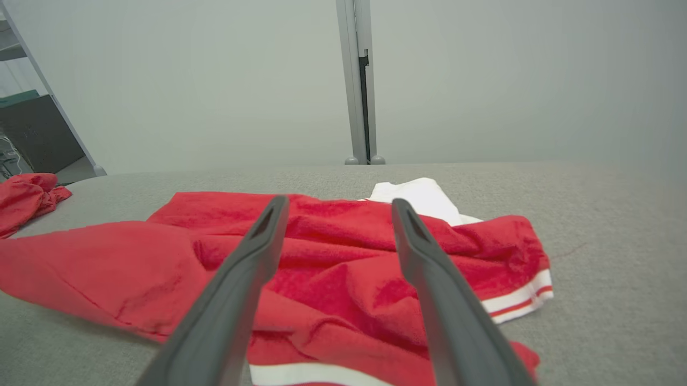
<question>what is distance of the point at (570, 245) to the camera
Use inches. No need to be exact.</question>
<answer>9</answer>
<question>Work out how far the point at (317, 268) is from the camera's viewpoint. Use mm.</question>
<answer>211</answer>
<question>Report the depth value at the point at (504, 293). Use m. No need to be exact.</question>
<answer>0.18</answer>
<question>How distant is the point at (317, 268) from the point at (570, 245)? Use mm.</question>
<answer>215</answer>
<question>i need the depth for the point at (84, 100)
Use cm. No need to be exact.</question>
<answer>79</answer>
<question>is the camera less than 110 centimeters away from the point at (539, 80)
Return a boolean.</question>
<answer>true</answer>
